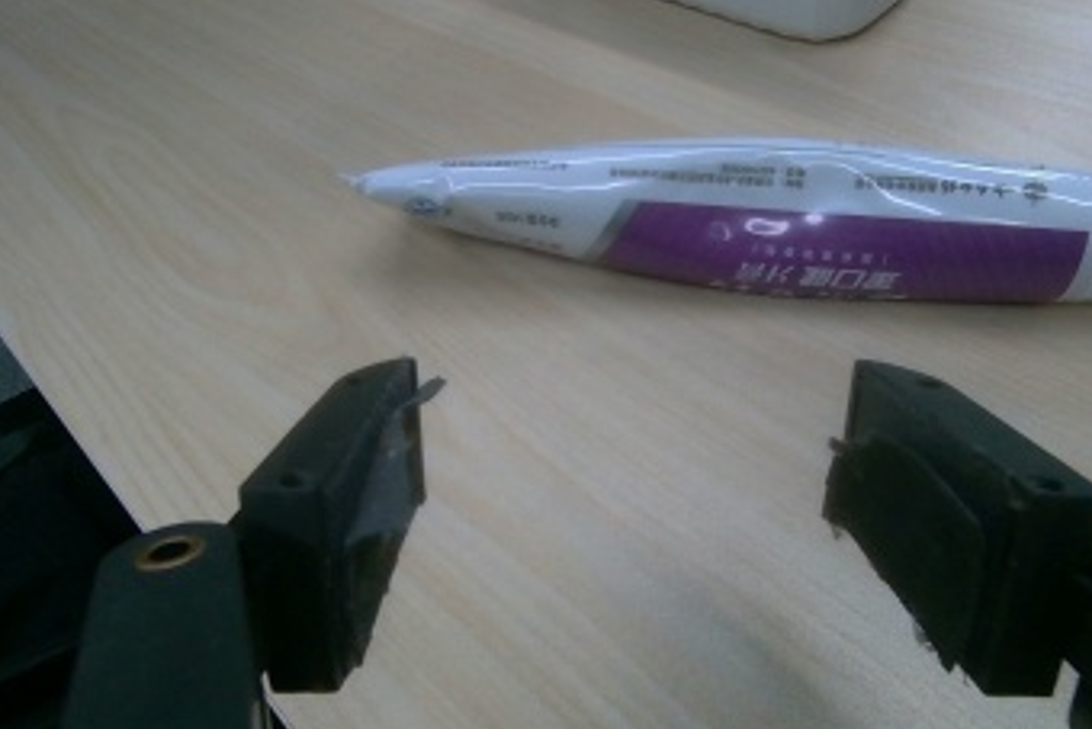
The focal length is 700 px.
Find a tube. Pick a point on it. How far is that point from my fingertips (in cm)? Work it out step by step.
Where the fingertips would meet: pixel (622, 396), depth ≈ 11.2 cm
Tube: pixel (788, 219), depth ≈ 16.5 cm
Forward = object depth - fingertip depth = 16.5 - 11.2 = 5.3 cm
Right of the fingertips ≈ 4.3 cm
Down from the fingertips ≈ -3.9 cm
Total distance = √(forward² + right² + down²) = √(5.3² + 4.3² + (-3.9)²) = 7.9 cm
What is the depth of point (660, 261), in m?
0.178
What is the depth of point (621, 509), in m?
0.152
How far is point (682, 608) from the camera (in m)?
0.138
